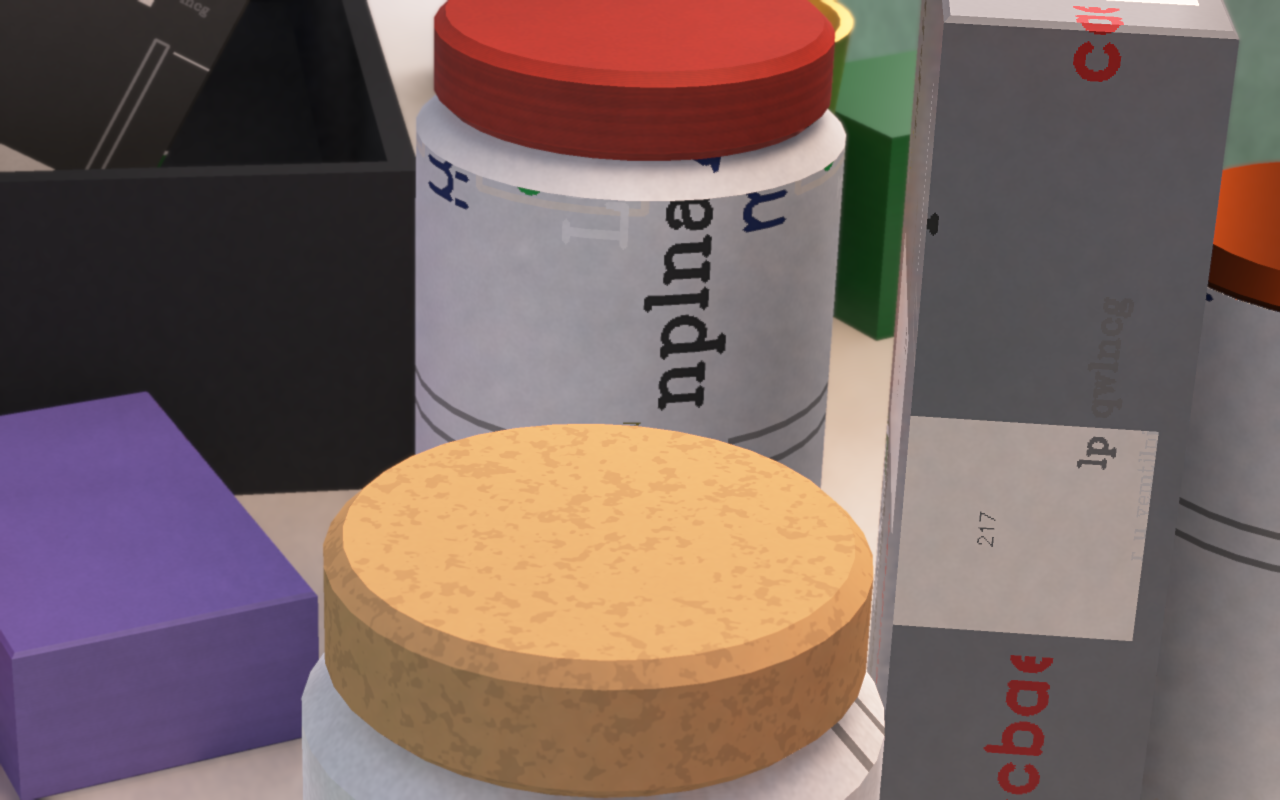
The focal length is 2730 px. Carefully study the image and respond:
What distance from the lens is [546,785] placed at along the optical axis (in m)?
0.26

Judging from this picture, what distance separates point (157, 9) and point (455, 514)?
0.35 m

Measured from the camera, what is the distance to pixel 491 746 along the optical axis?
0.26 metres

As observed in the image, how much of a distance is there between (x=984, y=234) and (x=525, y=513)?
106mm

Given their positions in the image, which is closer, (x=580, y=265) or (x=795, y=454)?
(x=580, y=265)

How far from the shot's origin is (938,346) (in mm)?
369

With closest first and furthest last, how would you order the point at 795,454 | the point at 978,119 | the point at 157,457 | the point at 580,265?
the point at 978,119 → the point at 580,265 → the point at 795,454 → the point at 157,457

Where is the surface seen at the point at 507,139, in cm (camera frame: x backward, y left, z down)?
(-44.4, 2.2, -4.2)

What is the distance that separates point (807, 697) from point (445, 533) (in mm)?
41

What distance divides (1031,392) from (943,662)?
0.04 meters

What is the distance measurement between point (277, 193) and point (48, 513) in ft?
0.30

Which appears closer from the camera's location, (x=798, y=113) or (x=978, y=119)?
(x=978, y=119)

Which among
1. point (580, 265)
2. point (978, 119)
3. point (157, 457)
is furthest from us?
point (157, 457)

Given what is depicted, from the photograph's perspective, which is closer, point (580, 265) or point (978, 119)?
point (978, 119)

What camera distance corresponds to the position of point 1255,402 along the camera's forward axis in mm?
421

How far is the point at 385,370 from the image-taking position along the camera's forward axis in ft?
1.97

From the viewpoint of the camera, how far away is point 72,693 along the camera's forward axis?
0.49 meters

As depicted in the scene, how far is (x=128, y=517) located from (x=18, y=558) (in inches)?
0.99

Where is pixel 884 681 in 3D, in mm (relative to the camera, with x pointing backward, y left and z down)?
(-404, -36, 42)

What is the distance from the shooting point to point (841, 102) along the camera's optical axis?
0.70 m

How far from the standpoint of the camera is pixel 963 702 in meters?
0.39

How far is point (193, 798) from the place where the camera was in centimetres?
49.4

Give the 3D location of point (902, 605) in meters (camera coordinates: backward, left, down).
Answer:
(-0.386, -0.037, 0.029)
